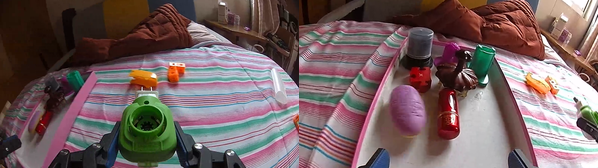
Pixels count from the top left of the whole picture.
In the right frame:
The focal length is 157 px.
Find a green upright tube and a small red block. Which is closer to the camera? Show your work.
Green upright tube: at (481, 62), depth: about 26.7 cm
Small red block: at (420, 78), depth: about 22.7 cm
Comparison: 22.7 < 26.7
Answer: small red block
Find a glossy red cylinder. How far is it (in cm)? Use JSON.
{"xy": [449, 115], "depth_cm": 18.3}
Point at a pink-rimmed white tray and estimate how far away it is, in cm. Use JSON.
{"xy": [516, 106], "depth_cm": 21.6}
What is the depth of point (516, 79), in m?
0.344
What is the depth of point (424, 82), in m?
0.224
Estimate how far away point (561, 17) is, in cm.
83.3
